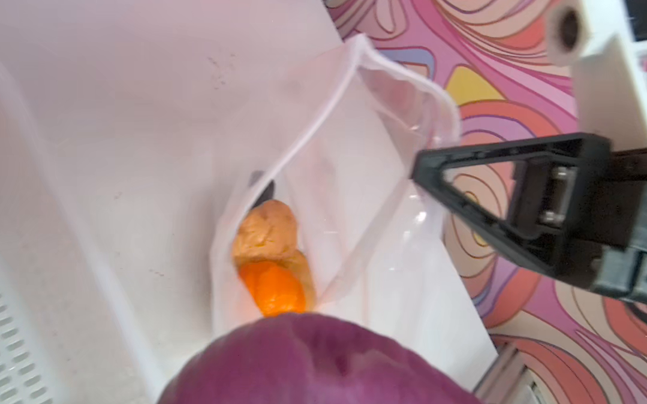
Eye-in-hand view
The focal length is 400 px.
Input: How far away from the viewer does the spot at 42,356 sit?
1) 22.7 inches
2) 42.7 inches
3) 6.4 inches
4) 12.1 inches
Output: 4)
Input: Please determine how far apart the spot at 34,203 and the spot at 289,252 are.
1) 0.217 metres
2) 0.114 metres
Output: 1)
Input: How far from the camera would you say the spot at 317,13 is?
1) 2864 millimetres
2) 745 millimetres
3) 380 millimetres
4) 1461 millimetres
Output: 2)
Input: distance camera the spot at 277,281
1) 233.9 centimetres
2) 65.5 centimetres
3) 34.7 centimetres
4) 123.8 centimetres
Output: 3)
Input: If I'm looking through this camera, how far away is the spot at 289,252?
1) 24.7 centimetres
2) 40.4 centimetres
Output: 2)
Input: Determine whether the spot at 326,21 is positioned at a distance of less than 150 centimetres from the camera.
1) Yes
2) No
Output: 1)
